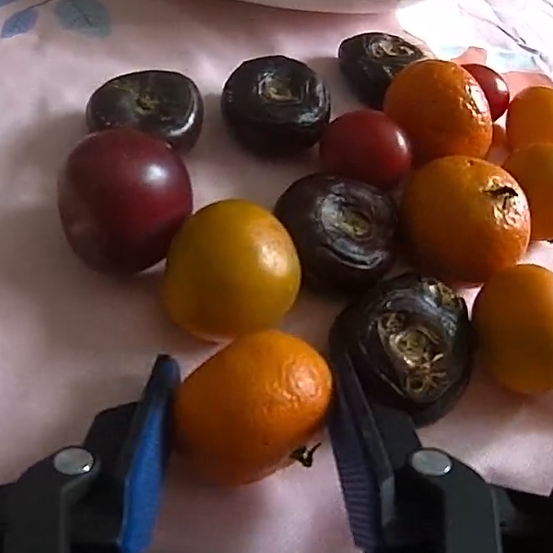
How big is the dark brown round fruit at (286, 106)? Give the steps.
Actual span ≈ 3.9 cm
Endpoints: (221, 106), (329, 106)
Span in the image = 329 - 221 = 108 px
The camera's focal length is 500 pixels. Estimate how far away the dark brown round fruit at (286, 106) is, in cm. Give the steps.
Distance = focal length · actual span / span in the image = 500 · 3.9 / 108 = 18.1 cm
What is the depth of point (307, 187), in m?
0.152
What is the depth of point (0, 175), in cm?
16.0
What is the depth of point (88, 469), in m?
0.074
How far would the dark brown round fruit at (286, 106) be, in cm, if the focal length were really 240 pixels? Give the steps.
Distance = focal length · actual span / span in the image = 240 · 3.9 / 108 = 8.7 cm
